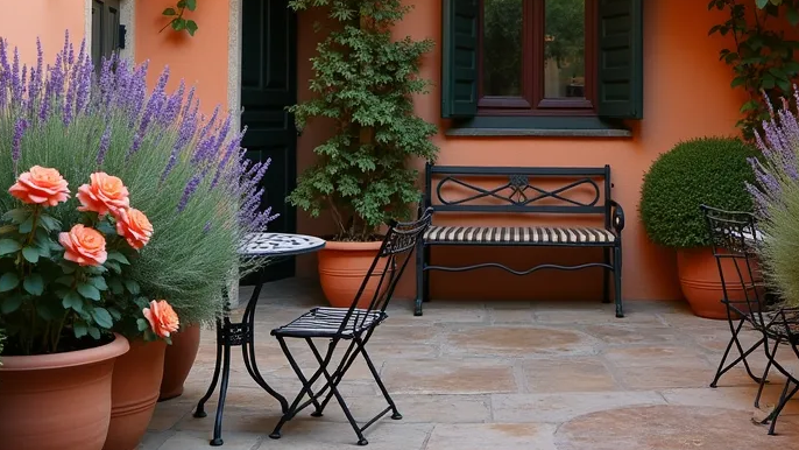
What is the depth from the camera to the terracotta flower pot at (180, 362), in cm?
434.0
